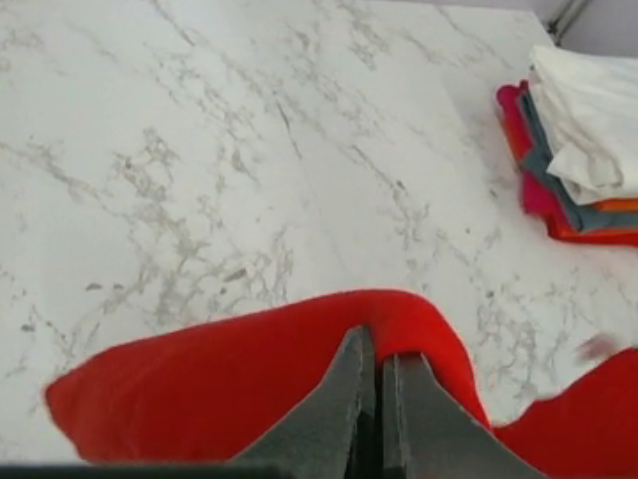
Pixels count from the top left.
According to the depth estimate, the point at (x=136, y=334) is 61 centimeters from the camera.
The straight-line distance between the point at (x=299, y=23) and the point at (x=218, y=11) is 11 centimeters.
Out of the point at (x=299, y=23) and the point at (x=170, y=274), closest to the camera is the point at (x=170, y=274).
